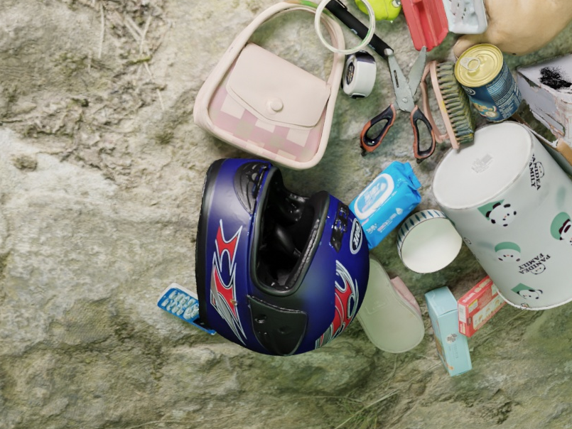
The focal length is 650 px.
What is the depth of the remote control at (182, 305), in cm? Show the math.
Opposite edges: (157, 301), (215, 332)
Real size parallel to the image plane ≈ 11.3 cm
Apparent size = √((215 − 157)² + (332 − 301)²) = 66 px
Distance from the camera = focal length × real size / apparent size = 650 × 11.3 / 66 = 111.3 cm
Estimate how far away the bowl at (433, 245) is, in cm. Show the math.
Opposite edges: (396, 241), (462, 241)
Real size parallel to the image plane ≈ 11.6 cm
Apparent size = 462 − 396 = 66 px
Distance from the camera = focal length × real size / apparent size = 650 × 11.6 / 66 = 114.2 cm
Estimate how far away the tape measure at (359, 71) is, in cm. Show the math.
Opposite edges: (359, 51), (359, 97)
Real size parallel to the image plane ≈ 6.9 cm
Apparent size = 97 − 51 = 46 px
Distance from the camera = focal length × real size / apparent size = 650 × 6.9 / 46 = 97.5 cm
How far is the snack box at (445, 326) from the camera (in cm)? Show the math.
Opposite edges: (437, 288), (460, 374)
Real size parallel to the image plane ≈ 17.5 cm
Apparent size = √((460 − 437)² + (374 − 288)²) = 89 px
Distance from the camera = focal length × real size / apparent size = 650 × 17.5 / 89 = 127.8 cm
